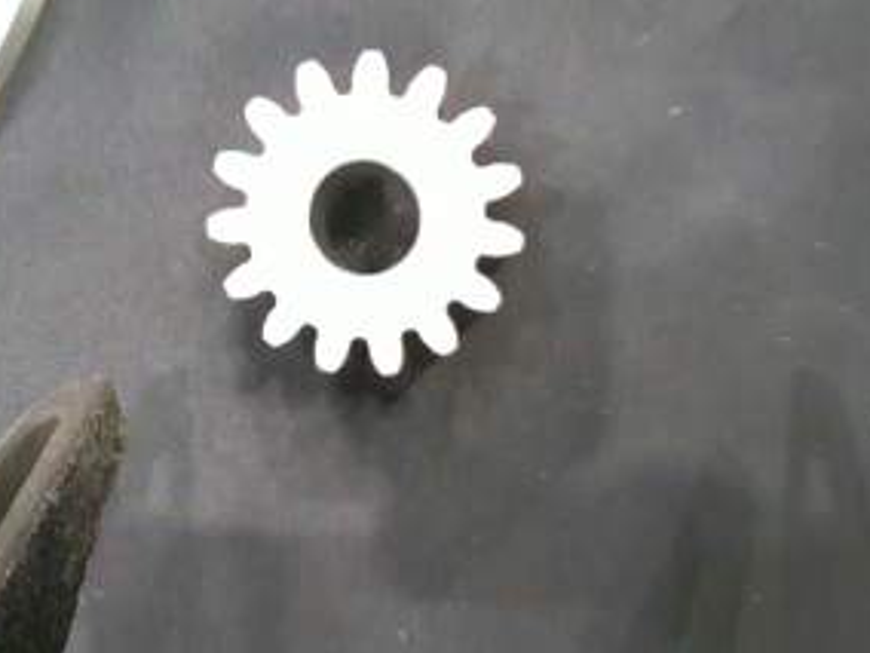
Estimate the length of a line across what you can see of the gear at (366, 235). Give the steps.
True size ≈ 3.8 cm
Endpoints: (366, 53), (366, 341)
Size in pixels = 341 − 53 = 288 px
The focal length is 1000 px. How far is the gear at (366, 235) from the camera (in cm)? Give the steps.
Distance = focal length × true size ÷ size in pixels = 1000 × 3.8 ÷ 288 = 13.2 cm
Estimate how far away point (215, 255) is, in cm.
16.0
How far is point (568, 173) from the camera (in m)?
0.155
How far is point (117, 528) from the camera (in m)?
0.168
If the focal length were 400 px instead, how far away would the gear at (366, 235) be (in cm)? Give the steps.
Distance = focal length × true size ÷ size in pixels = 400 × 3.8 ÷ 288 = 5.3 cm
